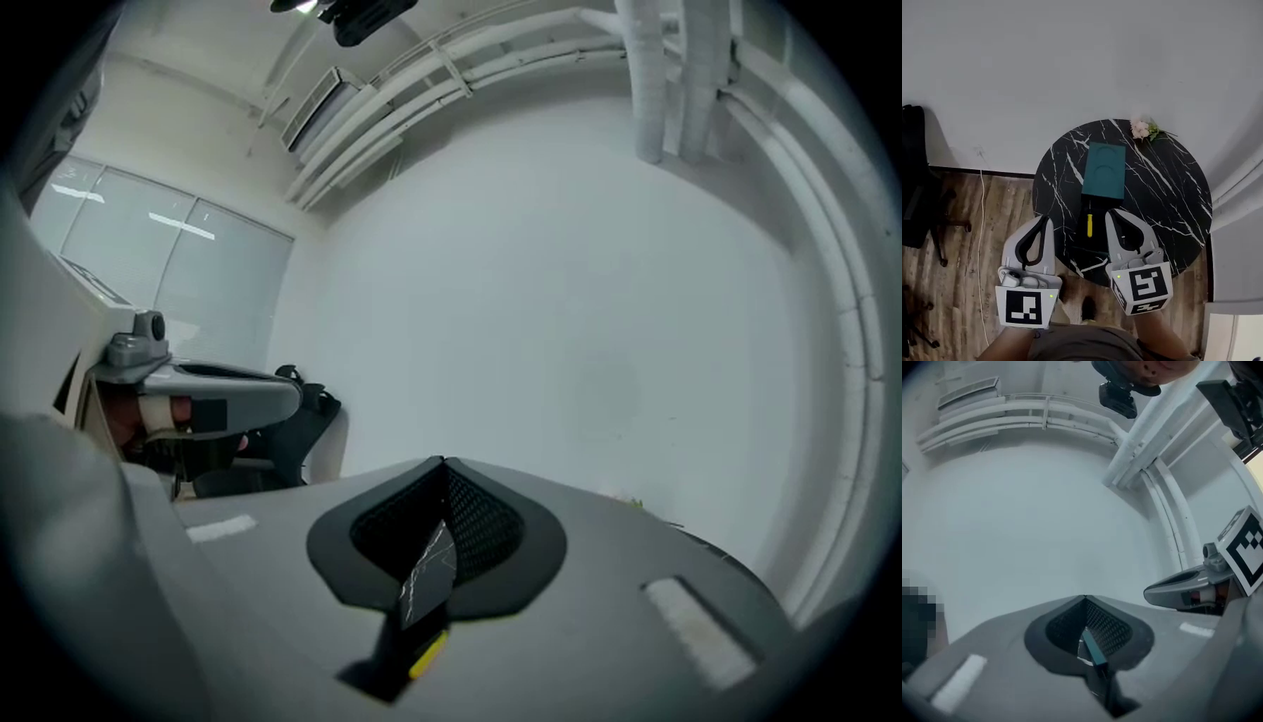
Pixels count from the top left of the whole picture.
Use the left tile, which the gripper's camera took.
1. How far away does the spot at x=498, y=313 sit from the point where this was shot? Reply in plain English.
Judging by eye, the spot at x=498, y=313 is 74.2 centimeters from the camera.
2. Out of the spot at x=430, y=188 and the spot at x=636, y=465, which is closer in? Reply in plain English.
Between the spot at x=430, y=188 and the spot at x=636, y=465, the one that comes first in depth is the spot at x=636, y=465.
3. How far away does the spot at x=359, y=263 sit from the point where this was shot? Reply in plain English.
The range from the camera to the spot at x=359, y=263 is 129.8 centimeters.
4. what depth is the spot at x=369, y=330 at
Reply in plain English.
Measured from the camera, the spot at x=369, y=330 is 111.5 centimeters away.
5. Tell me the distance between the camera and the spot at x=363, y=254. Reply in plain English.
The distance between the lens and the spot at x=363, y=254 is 129.5 centimeters.
